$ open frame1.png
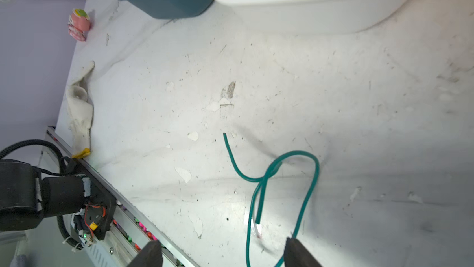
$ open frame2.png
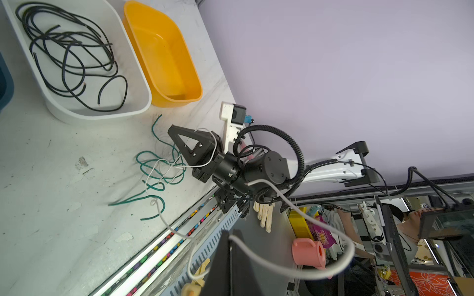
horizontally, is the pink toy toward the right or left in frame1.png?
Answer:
Left
